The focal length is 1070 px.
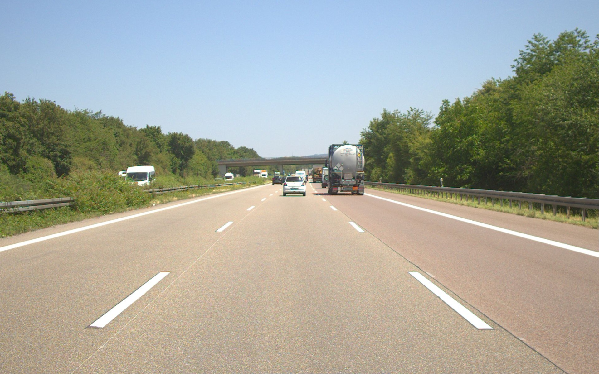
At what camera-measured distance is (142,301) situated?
41.6ft

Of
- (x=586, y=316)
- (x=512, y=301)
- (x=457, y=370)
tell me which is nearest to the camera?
(x=457, y=370)

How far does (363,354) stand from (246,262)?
9273mm

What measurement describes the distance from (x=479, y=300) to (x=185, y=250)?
894cm

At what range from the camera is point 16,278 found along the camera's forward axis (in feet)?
50.6

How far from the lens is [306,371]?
8.31 m

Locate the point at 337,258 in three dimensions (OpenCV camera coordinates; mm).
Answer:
(718, 1354, 19291)

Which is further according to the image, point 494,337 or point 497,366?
point 494,337

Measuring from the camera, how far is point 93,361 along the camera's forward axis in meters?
8.71

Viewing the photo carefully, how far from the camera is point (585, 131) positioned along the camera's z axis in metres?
53.4

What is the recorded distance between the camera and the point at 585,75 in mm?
54420

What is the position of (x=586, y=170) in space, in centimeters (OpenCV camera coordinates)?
(1487, -62, 5503)

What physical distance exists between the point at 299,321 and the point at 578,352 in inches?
120

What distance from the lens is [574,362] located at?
8.70 m

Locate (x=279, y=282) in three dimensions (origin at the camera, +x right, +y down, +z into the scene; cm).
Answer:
(-26, 139, 1499)

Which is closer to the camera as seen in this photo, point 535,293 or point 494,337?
point 494,337

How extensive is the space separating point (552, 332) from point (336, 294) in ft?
12.2

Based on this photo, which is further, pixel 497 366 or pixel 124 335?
pixel 124 335

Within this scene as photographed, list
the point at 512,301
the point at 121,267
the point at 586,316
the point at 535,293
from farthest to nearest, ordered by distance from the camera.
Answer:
the point at 121,267
the point at 535,293
the point at 512,301
the point at 586,316

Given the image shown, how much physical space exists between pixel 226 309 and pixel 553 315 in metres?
3.57

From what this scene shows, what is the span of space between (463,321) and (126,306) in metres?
3.78

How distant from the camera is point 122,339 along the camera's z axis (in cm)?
978

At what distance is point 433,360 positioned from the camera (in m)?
8.79
